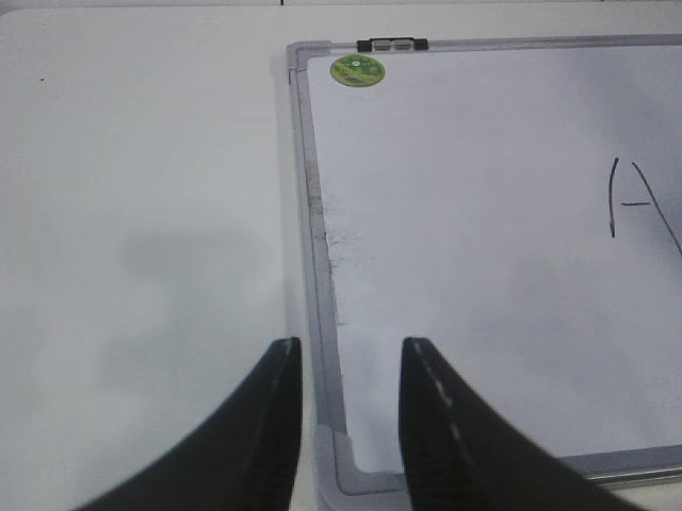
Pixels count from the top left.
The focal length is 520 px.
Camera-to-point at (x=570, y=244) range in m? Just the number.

0.392

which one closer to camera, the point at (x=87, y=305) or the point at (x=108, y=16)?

point at (x=87, y=305)

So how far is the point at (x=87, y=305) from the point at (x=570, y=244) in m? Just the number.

0.344

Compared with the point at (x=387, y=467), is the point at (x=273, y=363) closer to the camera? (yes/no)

yes

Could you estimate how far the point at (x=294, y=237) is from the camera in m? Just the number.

0.394

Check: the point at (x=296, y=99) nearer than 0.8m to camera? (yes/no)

yes

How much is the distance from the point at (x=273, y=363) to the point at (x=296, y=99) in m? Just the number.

0.423

